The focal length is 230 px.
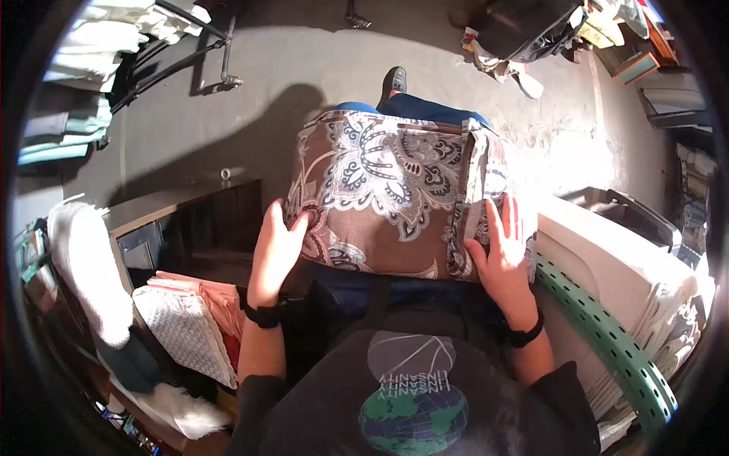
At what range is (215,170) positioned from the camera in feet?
3.593

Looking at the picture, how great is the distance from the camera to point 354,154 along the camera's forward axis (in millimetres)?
356

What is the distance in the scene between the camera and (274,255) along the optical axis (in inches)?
13.15

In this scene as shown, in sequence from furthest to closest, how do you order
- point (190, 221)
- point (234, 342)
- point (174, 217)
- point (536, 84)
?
point (536, 84) > point (190, 221) > point (174, 217) > point (234, 342)

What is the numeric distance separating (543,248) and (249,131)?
4.301 ft

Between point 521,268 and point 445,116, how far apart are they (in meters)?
0.367

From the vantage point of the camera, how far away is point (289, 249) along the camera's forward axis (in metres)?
0.350

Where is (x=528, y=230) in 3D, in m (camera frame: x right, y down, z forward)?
(0.313, 0.012, 0.380)

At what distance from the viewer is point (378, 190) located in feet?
1.170

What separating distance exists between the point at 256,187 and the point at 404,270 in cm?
97.2

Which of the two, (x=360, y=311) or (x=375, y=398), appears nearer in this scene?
(x=375, y=398)

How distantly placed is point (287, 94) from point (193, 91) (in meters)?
0.715

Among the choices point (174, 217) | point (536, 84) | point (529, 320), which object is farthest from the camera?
point (536, 84)

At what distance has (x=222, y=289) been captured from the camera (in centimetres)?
38.1

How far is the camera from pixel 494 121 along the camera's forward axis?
994mm

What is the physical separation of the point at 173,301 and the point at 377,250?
41.5 centimetres

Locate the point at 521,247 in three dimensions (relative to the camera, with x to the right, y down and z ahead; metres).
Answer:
(0.244, 0.038, 0.315)

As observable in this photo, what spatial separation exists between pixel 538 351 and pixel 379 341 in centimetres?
26.3

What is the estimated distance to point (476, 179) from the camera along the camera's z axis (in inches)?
13.07

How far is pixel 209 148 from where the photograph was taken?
1.063 metres

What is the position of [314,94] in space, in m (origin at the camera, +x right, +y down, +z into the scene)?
(-0.265, -0.625, 0.980)

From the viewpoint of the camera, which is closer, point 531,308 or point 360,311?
point 531,308

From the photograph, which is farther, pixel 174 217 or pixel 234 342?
pixel 174 217
